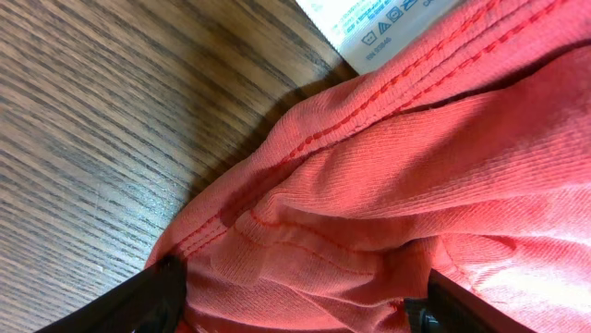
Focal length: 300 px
Operator: Assuming grippers parked at each side edge of the image and the closer one picks things up, will the right gripper pick up the red cloth located at (394, 185)? Format: JSON
Robot: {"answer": "yes"}
Operator: Suppose the red cloth located at (394, 185) gets nudged to the right in the picture; would it end up more centred? Format: JSON
Robot: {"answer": "no"}
